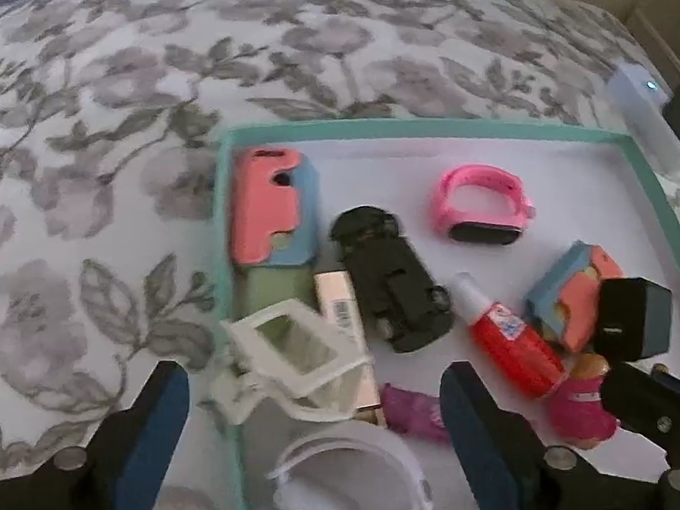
Tap the red bottle at pixel (519,352) on its right side, camera view. Does the red bottle at pixel (519,352) end up closer or farther, relative to the black toy car? closer
The arm nudges the red bottle at pixel (519,352) directly toward the black toy car. In which image direction does the red bottle at pixel (519,352) move, left or right? left
